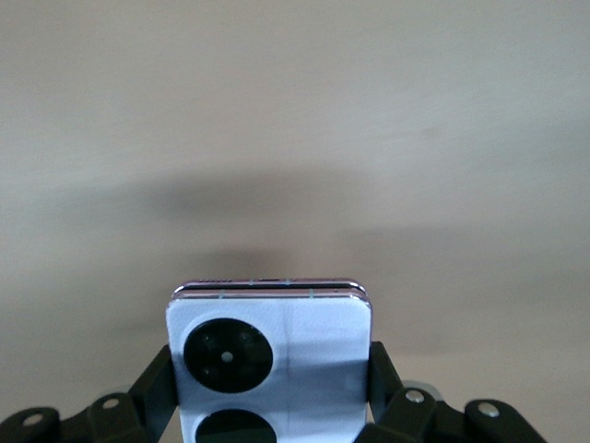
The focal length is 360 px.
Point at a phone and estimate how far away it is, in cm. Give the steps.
Pixel: (271, 353)
Opposite edges: (172, 360), (368, 360)
Size in pixels = 368 − 172 = 196 px
Physical size ≈ 7.1 cm
Depth = focal length × physical size / size in pixels = 360 × 7.1 / 196 = 13.0 cm
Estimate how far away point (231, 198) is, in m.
0.230
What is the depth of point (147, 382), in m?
0.120
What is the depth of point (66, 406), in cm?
26.4
